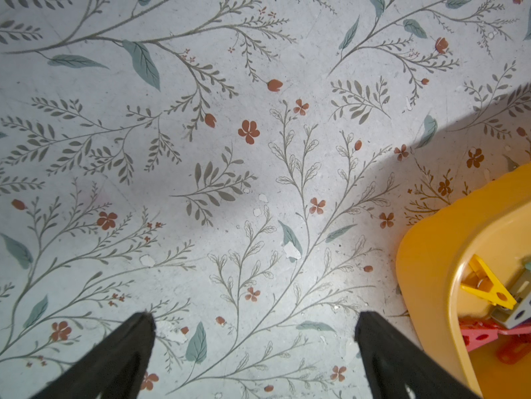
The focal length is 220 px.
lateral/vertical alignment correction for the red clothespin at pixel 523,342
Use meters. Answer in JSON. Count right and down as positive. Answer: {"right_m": 0.220, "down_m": 0.101}
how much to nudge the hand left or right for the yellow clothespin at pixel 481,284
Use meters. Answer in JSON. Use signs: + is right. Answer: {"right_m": 0.178}
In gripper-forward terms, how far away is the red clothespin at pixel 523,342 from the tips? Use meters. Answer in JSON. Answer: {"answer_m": 0.055}
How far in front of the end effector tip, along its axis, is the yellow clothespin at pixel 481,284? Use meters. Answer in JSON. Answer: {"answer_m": 0.071}
